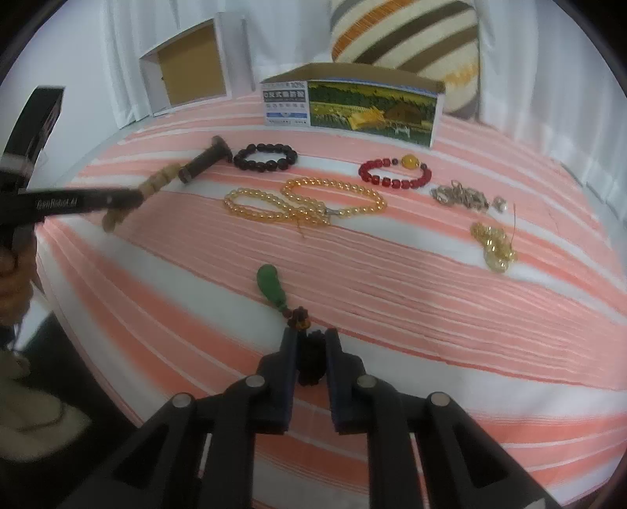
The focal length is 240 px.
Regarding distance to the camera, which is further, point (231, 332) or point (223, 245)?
point (223, 245)

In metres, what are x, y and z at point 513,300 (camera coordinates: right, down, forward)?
(0.149, 0.022, 0.127)

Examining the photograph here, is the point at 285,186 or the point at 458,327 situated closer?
the point at 458,327

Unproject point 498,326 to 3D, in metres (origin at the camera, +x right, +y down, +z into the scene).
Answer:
(0.123, 0.037, 0.117)

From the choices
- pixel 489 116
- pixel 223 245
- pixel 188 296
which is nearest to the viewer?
pixel 188 296

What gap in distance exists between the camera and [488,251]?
0.156m

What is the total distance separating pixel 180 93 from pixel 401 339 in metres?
1.088

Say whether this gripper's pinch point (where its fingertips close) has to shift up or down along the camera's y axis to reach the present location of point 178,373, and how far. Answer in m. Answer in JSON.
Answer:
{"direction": "down", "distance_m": 0.022}

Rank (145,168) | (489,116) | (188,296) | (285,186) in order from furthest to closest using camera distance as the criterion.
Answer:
(489,116) > (145,168) > (285,186) > (188,296)

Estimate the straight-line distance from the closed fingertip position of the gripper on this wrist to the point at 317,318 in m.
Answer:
0.010

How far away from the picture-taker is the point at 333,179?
0.731 ft

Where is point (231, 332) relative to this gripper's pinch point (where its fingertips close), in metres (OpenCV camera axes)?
(-0.046, -0.001, 0.000)

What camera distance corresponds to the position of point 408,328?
0.409 feet

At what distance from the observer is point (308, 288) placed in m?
0.146

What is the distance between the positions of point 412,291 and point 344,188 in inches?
4.69

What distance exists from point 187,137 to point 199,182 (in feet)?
0.758

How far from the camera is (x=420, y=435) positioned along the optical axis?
2.36 inches

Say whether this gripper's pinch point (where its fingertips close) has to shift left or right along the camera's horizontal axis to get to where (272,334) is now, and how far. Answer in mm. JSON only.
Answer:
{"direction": "left", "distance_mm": 21}

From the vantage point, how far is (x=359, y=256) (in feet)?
0.525

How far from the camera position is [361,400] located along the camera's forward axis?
0.070m

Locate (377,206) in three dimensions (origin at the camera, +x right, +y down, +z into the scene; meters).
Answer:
(0.058, -0.053, 0.192)

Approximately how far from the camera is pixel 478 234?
0.167 metres

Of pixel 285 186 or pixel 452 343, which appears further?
pixel 285 186

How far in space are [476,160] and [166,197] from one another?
0.417m

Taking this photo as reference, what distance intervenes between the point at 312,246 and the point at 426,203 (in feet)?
0.387

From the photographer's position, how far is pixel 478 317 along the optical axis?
124 millimetres

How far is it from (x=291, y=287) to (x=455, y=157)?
0.294 meters
